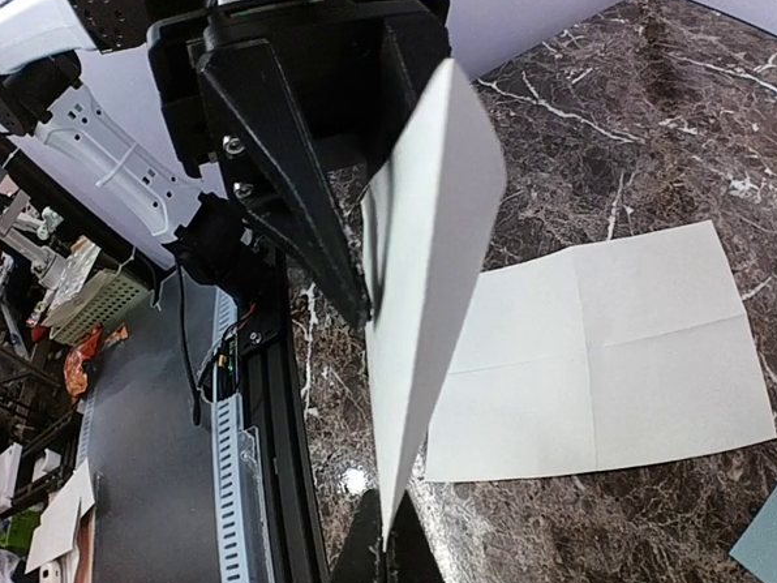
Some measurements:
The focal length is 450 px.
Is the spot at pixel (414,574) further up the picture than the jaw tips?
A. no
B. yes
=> A
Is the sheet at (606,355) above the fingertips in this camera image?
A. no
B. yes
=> B
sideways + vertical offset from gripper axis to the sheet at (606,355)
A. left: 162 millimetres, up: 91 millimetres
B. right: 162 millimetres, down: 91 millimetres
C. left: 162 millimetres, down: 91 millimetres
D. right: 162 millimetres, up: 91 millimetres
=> B
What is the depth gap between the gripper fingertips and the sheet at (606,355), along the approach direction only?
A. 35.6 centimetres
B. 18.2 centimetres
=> B
